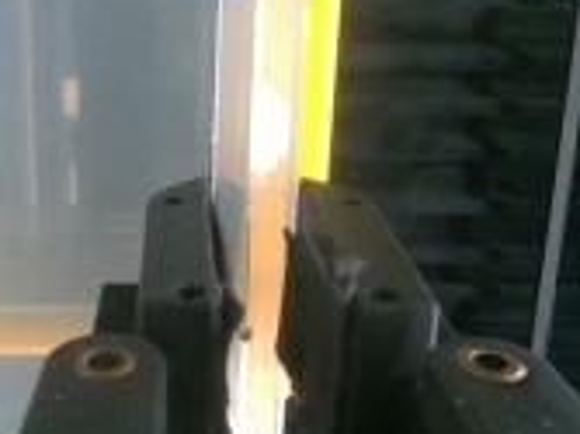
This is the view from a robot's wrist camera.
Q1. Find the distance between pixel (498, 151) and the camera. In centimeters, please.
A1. 216.7 cm.

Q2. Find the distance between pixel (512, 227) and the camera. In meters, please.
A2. 2.234 m.

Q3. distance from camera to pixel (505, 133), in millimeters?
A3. 2159 mm.

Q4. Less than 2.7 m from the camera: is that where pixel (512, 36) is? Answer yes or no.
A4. Yes.

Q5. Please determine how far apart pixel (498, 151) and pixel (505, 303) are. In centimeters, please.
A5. 44.8 cm.

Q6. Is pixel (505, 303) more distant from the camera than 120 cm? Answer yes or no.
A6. Yes.

